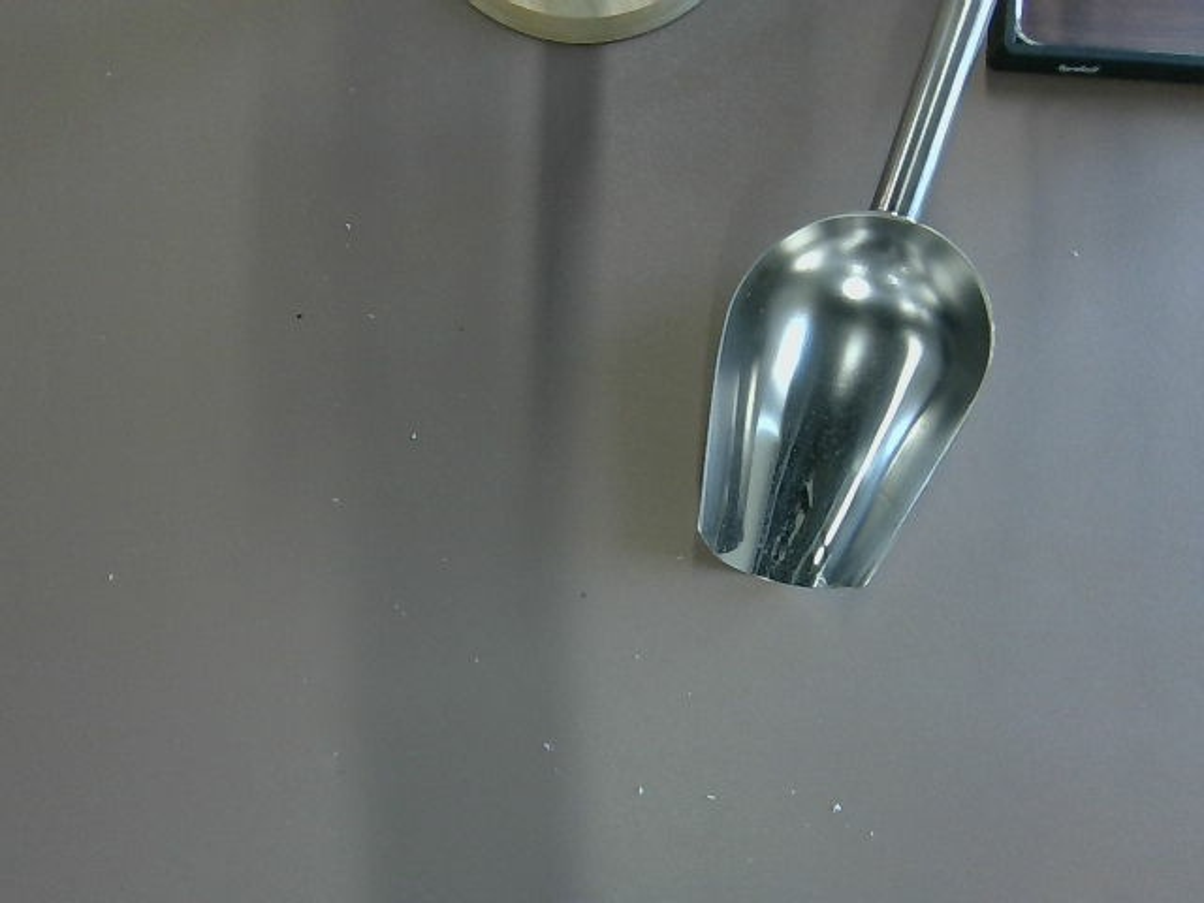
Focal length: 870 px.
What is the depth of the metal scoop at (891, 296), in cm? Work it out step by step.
Actual span ≈ 8.6 cm
Edges: (775, 242), (991, 343)
Apparent span = √((991 - 775)² + (343 - 242)²) = 238 px
Distance = focal length · actual span / apparent span = 870 · 8.6 / 238 = 31.4 cm
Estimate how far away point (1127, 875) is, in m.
0.351
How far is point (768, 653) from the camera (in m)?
0.358
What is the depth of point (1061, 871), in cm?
35.2
